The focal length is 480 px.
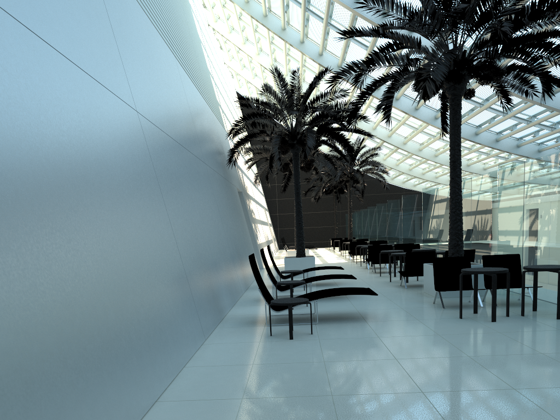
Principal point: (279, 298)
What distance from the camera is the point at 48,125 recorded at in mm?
3728

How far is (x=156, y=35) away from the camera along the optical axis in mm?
9419

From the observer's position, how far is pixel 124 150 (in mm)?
5462

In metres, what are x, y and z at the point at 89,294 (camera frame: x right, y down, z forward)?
(-1.46, -0.03, 3.65)

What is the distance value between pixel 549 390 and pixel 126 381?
144 inches

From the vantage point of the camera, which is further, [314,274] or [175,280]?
[314,274]

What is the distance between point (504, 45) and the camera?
9.05 metres

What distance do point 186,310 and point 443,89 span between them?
26.0 ft

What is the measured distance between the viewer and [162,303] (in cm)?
537

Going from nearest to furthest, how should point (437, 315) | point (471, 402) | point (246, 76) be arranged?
1. point (471, 402)
2. point (437, 315)
3. point (246, 76)

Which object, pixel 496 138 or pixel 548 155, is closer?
pixel 548 155

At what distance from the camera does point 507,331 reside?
259 inches

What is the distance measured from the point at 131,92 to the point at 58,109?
273 centimetres

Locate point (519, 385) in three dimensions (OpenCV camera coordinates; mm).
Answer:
(2205, 798, 4394)

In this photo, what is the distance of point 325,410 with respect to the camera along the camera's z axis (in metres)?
4.01

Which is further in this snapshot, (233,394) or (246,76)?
(246,76)

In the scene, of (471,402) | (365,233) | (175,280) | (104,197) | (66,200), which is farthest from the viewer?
(365,233)

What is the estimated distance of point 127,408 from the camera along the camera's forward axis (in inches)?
149

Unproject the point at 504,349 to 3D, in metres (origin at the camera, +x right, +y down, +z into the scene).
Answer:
(2.66, 0.60, 5.66)

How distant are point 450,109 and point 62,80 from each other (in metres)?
8.09

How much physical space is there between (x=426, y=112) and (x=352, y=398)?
19761 mm

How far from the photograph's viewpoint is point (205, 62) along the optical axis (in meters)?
18.8

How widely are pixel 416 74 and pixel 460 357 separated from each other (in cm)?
681
